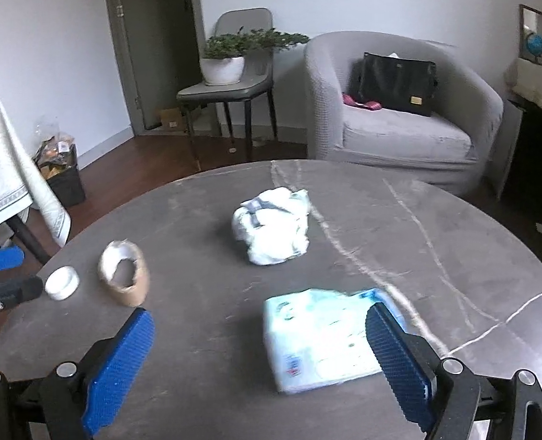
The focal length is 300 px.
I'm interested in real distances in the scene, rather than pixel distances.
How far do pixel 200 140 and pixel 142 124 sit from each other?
720 mm

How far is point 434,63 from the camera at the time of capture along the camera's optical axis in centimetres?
90.5

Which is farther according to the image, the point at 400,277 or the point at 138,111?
the point at 138,111

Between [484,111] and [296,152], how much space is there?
105.1 centimetres

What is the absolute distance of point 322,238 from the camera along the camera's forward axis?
238 millimetres

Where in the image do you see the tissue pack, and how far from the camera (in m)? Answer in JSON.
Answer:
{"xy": [326, 341], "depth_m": 0.142}

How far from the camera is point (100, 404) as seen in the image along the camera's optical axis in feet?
0.196

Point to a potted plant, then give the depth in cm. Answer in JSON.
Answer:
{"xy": [223, 56], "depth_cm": 115.8}

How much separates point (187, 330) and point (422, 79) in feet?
3.932

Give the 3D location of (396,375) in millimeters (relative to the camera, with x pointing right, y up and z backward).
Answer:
(41, -50, -79)

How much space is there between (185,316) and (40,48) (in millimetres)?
2138

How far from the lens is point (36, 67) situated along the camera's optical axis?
4.094 feet

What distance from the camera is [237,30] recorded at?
4.415 ft

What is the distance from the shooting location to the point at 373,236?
0.776 ft

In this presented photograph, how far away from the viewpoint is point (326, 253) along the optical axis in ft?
0.736

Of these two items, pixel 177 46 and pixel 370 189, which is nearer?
pixel 370 189

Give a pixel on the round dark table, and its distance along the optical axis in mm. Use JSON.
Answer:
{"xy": [475, 238], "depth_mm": 222}

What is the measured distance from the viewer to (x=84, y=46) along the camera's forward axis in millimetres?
1544

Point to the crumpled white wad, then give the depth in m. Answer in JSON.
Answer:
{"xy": [274, 231], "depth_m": 0.207}

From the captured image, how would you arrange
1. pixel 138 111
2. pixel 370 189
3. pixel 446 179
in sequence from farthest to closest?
pixel 138 111 → pixel 446 179 → pixel 370 189

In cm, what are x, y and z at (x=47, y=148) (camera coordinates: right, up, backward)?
(-126.1, 41.4, -128.0)
